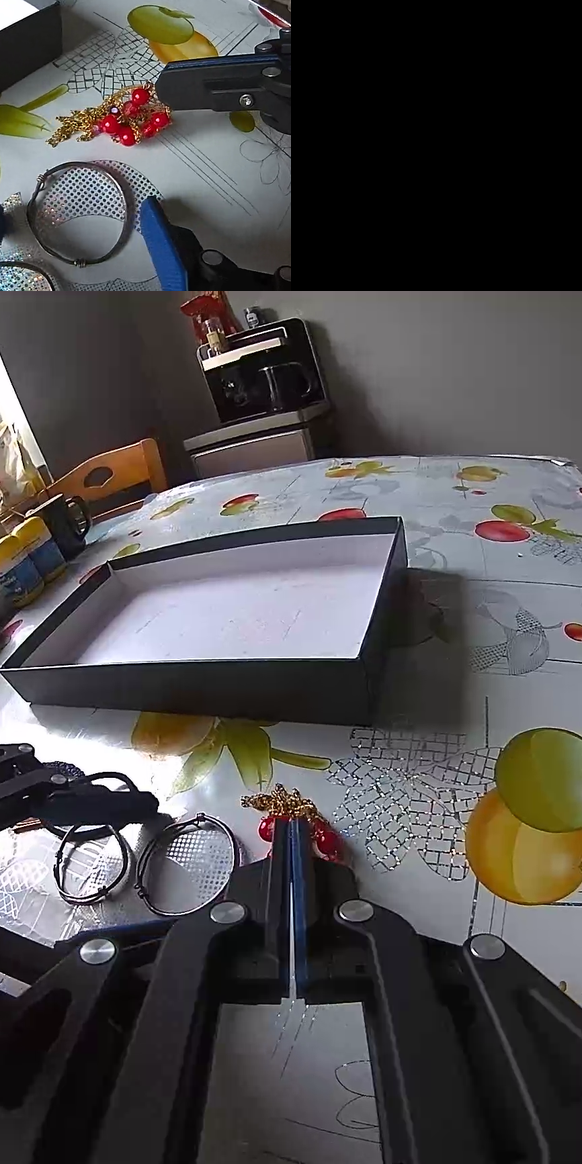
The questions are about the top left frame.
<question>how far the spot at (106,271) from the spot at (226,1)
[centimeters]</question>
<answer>Approximately 27.4 centimeters.</answer>
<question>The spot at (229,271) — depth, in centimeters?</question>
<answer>Approximately 7.6 centimeters.</answer>
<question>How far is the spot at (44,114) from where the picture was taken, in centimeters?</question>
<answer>Approximately 14.5 centimeters.</answer>
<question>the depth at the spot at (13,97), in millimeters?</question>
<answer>Approximately 147 millimeters.</answer>
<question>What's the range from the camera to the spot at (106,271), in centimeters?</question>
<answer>Approximately 11.2 centimeters.</answer>
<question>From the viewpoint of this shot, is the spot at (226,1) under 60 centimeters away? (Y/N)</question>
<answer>Y.</answer>
